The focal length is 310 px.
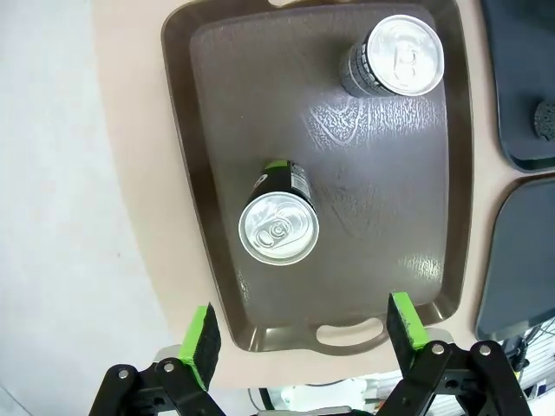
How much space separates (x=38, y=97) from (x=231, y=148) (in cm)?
25.6

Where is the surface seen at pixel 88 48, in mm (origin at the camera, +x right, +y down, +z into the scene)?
(-207, -178, 267)

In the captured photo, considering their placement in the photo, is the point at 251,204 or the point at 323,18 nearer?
the point at 251,204

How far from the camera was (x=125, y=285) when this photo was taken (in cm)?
36.8

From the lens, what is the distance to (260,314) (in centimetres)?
37.3

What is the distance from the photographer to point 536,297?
1.210 ft

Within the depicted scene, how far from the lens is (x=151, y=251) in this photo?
349 mm

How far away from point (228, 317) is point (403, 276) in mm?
213

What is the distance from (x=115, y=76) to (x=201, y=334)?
285mm

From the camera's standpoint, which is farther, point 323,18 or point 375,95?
point 323,18

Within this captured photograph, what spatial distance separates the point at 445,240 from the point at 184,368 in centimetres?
33.0

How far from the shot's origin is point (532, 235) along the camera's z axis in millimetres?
330

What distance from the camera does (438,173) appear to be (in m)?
0.307

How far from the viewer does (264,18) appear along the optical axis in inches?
10.16

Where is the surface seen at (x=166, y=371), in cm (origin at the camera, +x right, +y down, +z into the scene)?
(-3.9, 5.6, 9.6)

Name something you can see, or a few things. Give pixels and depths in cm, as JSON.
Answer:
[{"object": "brown tray", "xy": [374, 190], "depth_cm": 31.5}]

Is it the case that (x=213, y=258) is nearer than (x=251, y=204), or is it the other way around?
(x=251, y=204)

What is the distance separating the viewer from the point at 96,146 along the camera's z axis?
306 millimetres
